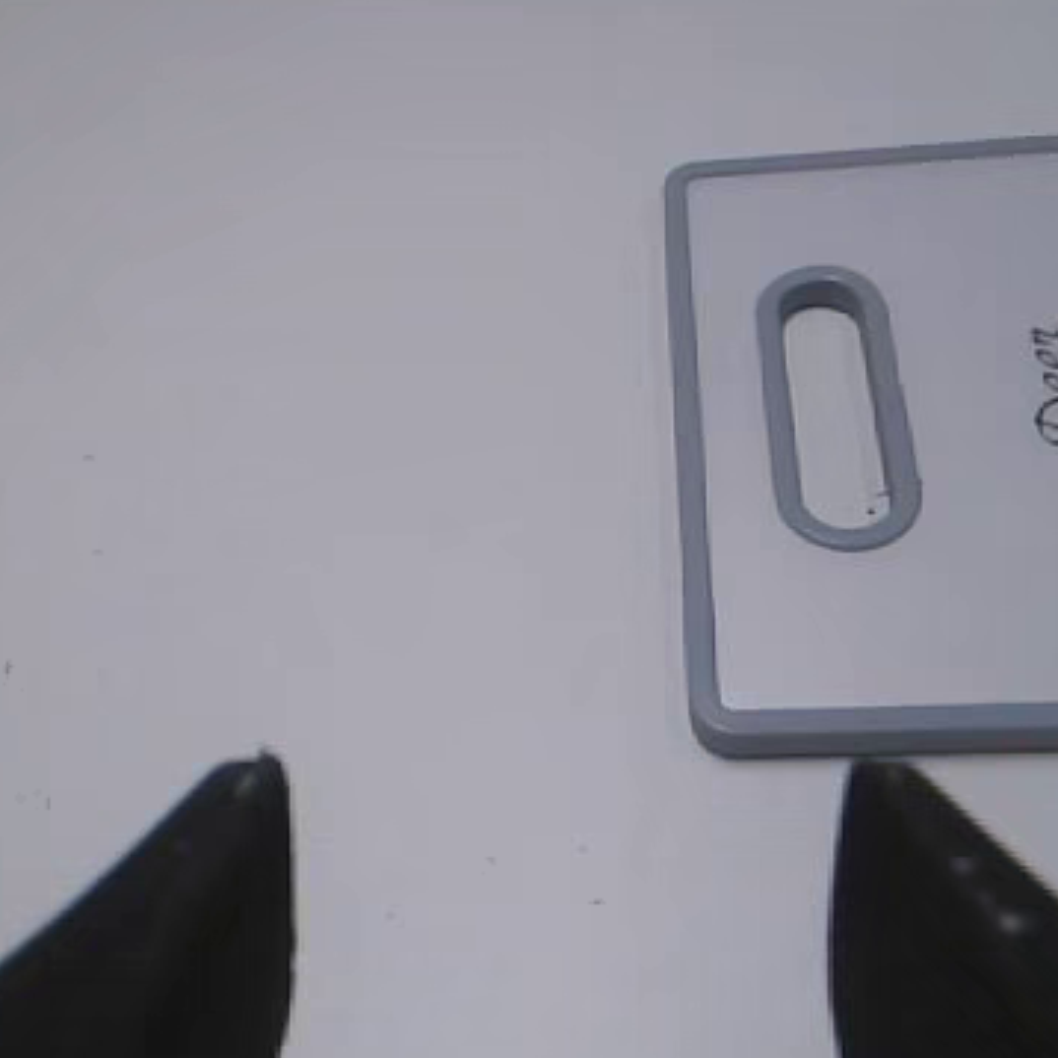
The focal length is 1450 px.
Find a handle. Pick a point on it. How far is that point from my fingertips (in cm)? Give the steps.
Where the fingertips would meet: pixel (557, 873), depth: about 12.0 cm
Handle: pixel (823, 288), depth: about 46.3 cm
Ahead = object depth - fingertip depth = 46.3 - 12.0 = 34.3 cm
Right of the fingertips: about 9.1 cm
Down from the fingertips: about -9.4 cm
Straight-line distance = sqrt(ahead^2 + right^2 + down^2) = sqrt(34.3^2 + 9.1^2 + (-9.4)^2) = 36.7 cm
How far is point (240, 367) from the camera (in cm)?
47.6
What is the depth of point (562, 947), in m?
0.340
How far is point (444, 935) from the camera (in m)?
0.345
